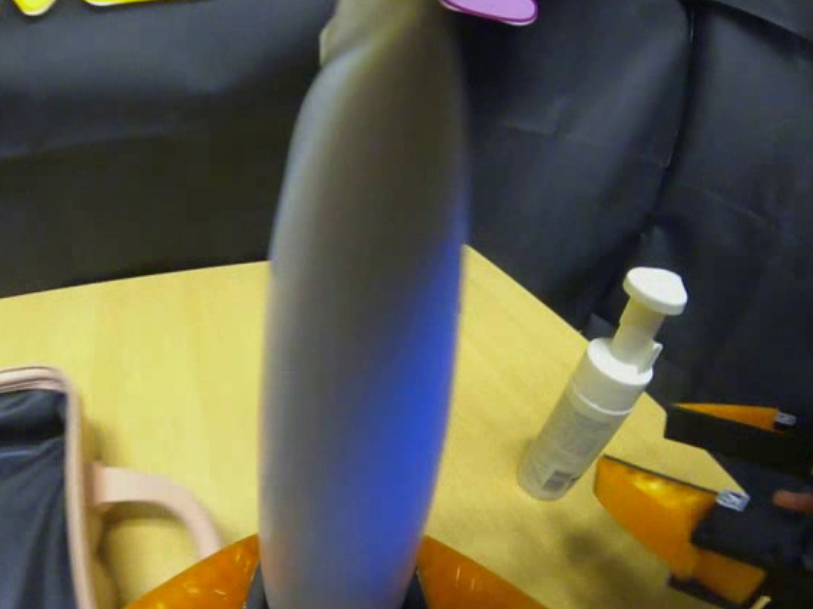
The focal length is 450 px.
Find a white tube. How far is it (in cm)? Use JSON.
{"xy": [369, 238], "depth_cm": 5.8}
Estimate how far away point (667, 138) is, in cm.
54.7
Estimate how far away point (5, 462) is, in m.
0.239
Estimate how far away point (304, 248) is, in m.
0.062
